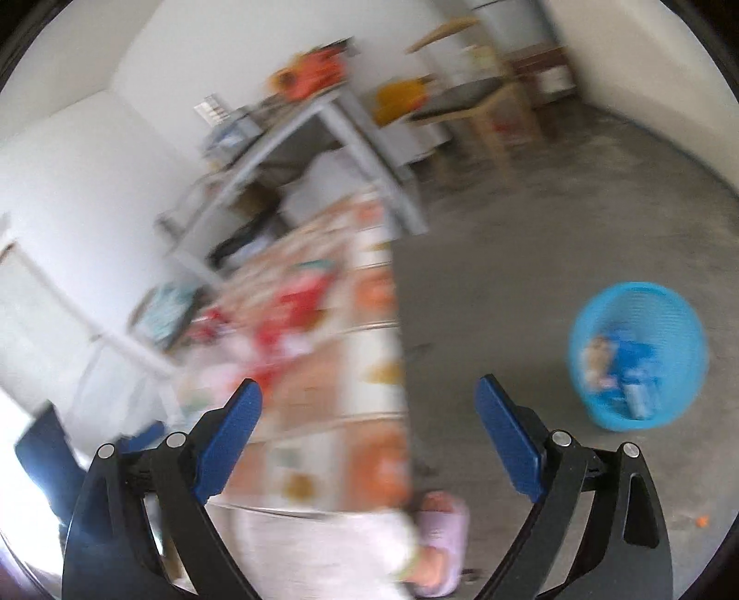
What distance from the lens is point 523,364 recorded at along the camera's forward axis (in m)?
0.604

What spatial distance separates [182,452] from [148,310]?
6.314 feet

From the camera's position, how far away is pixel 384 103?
66.85 inches

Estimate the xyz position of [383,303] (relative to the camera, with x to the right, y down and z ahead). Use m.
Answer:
(0.018, -0.001, 0.312)

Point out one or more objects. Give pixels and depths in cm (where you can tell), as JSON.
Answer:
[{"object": "basket", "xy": [639, 355]}, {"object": "pale slipper", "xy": [439, 540], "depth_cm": 41.3}]

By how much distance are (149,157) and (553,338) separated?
311.4cm

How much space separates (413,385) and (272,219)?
1.224m

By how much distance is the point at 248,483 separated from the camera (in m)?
0.233

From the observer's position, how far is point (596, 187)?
706 mm

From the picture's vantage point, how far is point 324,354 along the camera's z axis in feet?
0.940

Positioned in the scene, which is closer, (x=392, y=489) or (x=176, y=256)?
(x=392, y=489)

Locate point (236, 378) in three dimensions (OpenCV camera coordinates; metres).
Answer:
(-0.158, 0.089, 0.311)

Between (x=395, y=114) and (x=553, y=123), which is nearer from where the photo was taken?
(x=553, y=123)

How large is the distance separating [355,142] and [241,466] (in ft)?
3.346

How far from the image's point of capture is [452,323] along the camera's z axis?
822mm

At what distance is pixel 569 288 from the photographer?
622 millimetres

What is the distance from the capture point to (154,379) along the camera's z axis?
1590 mm

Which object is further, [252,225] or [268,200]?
[268,200]
